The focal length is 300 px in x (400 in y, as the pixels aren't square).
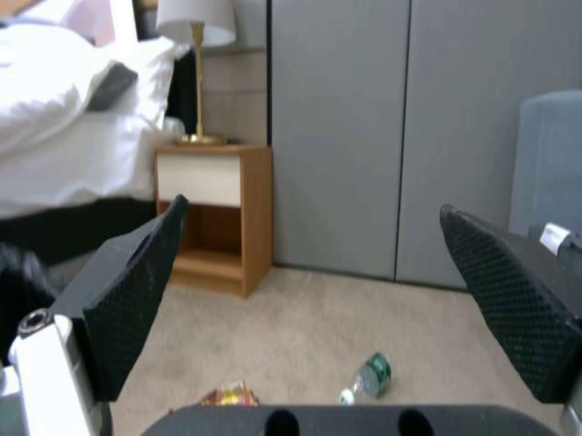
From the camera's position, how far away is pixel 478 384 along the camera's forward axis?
726 millimetres

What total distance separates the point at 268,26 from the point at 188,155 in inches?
21.14

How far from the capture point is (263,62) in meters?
1.254

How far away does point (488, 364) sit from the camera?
2.608 ft

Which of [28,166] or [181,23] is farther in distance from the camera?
[181,23]

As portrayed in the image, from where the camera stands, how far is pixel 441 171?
44.48 inches

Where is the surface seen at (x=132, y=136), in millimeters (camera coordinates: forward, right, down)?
(1041, -560, -215)

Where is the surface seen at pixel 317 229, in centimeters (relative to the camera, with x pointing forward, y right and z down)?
(131.8, 12.0, 4.0)

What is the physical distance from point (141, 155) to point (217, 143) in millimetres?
276

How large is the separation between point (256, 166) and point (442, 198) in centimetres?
73.8

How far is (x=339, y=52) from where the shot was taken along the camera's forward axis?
117.2 centimetres

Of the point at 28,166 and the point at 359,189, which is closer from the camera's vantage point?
the point at 28,166

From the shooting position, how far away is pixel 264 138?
1312 mm

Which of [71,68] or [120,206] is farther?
[120,206]

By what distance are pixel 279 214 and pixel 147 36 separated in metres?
0.884

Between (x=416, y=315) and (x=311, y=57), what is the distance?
85.0 centimetres

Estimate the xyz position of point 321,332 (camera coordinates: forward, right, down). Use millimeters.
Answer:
(939, 97, 277)

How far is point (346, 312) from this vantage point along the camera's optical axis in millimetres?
1044

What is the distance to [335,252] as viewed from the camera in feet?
4.307

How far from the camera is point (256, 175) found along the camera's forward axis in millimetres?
1155

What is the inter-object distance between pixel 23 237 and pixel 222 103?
81.0 centimetres
